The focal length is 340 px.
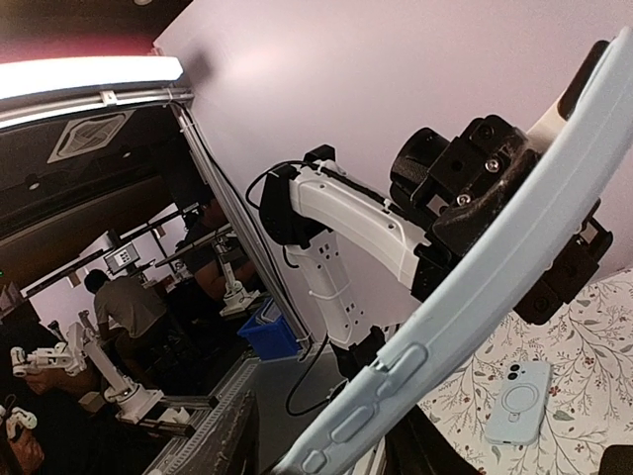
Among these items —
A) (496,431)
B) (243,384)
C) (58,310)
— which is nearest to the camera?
(496,431)

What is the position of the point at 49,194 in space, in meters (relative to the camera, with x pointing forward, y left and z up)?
(3.400, 3.477, 0.542)

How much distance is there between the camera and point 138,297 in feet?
7.965

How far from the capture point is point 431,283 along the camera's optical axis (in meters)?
0.282

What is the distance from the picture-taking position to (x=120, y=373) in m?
0.872

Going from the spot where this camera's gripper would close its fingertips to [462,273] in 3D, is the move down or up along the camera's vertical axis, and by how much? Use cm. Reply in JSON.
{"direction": "up", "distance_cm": 4.6}

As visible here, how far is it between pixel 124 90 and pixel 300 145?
0.392 meters

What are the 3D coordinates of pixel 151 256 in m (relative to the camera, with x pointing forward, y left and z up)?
(3.653, 1.960, -0.241)

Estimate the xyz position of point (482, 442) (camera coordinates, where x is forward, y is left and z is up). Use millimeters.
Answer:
(367, -226, -284)

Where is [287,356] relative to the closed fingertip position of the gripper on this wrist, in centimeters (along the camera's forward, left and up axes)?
(78.9, 8.5, -27.7)

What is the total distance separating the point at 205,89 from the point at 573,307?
912 mm

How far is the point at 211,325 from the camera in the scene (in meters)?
3.825

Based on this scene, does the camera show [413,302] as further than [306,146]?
Yes

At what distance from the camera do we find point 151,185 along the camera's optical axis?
179.95 inches

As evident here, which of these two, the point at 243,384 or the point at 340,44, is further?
the point at 243,384

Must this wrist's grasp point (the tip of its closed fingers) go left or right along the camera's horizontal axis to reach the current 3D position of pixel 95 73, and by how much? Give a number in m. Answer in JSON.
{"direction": "left", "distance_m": 0.396}

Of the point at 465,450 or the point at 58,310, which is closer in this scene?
the point at 465,450

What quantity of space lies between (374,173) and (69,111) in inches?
23.39

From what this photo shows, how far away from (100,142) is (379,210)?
4525 millimetres

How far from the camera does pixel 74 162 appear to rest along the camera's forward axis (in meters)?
3.761

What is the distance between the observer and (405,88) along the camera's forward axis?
0.579m

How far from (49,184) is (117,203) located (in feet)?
3.403

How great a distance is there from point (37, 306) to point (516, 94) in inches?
148.83

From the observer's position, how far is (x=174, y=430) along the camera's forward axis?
723mm

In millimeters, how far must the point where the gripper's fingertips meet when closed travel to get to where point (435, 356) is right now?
54

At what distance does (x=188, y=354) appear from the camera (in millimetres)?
3419

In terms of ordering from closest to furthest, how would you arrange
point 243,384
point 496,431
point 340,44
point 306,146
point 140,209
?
point 496,431, point 340,44, point 306,146, point 243,384, point 140,209
